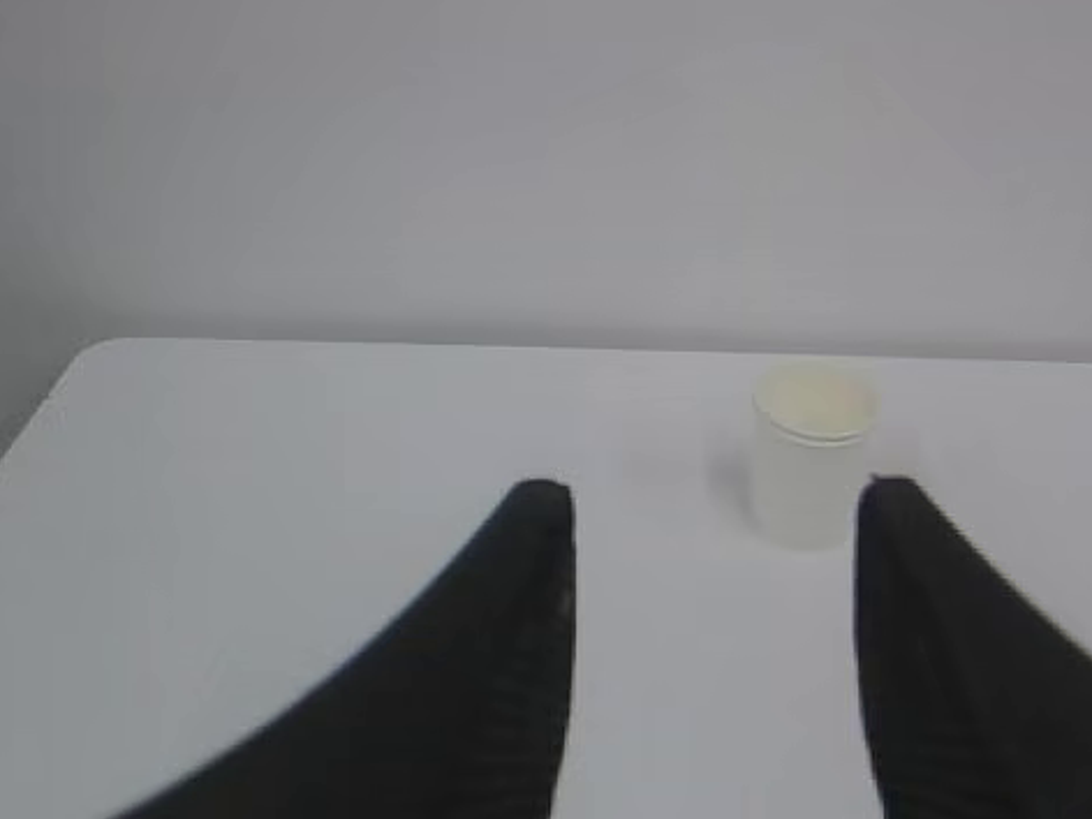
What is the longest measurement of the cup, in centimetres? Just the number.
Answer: 9.9
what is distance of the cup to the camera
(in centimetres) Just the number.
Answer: 62.5
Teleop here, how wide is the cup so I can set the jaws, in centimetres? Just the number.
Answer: 6.3
